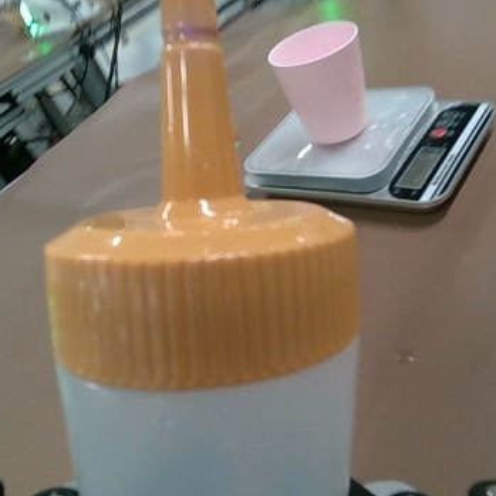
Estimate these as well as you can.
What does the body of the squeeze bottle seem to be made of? Translucent plastic
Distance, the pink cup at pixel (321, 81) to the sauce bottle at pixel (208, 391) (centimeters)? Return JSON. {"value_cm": 39.5}
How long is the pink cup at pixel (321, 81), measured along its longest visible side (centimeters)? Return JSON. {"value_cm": 10.2}
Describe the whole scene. A squeeze bottle with an orange ribbed cap and nozzle stands close to the camera. Behind it, a pink cup is tilted on a digital scale on a brown surface. Some dark cables and a metal frame are visible in the background.
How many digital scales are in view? There is one digital scale.
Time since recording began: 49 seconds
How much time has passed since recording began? 49 seconds
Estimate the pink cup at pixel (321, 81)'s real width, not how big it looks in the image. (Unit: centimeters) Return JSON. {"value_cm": 6.9}
